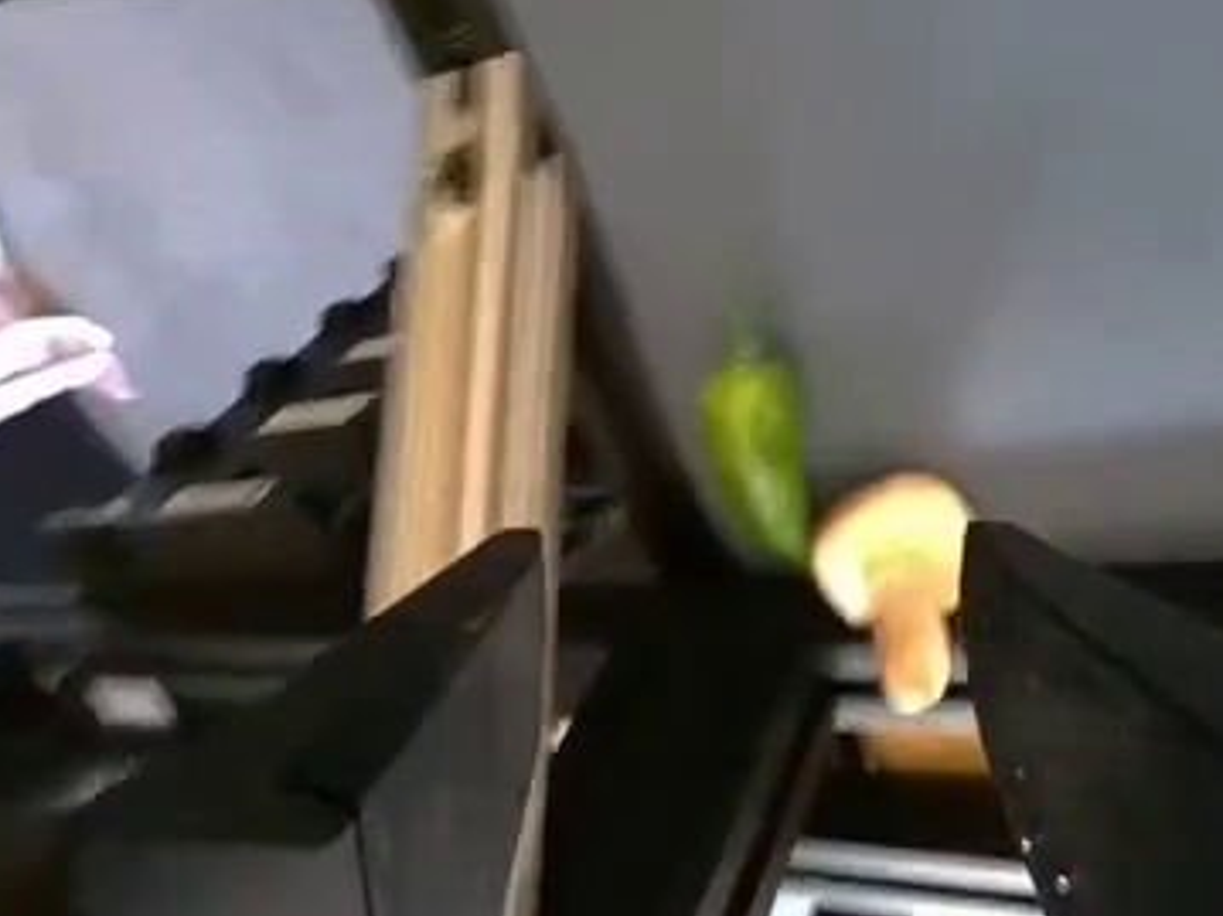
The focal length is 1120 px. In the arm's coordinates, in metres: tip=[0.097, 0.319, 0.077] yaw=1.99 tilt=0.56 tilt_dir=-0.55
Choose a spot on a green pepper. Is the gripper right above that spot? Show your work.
Green pepper: at (747, 403)
Where the gripper would land: (994, 210)
Offset right in the picture ≈ -0.035 m
Offset up in the picture ≈ -0.045 m
Picture right, in the arm's axes = (cos(yaw), sin(yaw)) = (cos(1.99), sin(1.99)) = (-0.407, 0.913)
Picture up, in the arm's axes = (-sin(yaw), cos(yaw)) = (-0.913, -0.407)
Move = offset right × picture right + offset up × picture up = -0.035 × (-0.407, 0.913) + (-0.045) × (-0.913, -0.407) = (0.055, -0.014) m
Goal = tip + move = (0.097, 0.319) + (0.055, -0.014) = (0.152, 0.305) m
Length of the move = √(0.055² + (-0.014)²) = 0.057 m
Lined up (within 0.02 m)? 0.057 ≥ 0.02, so no
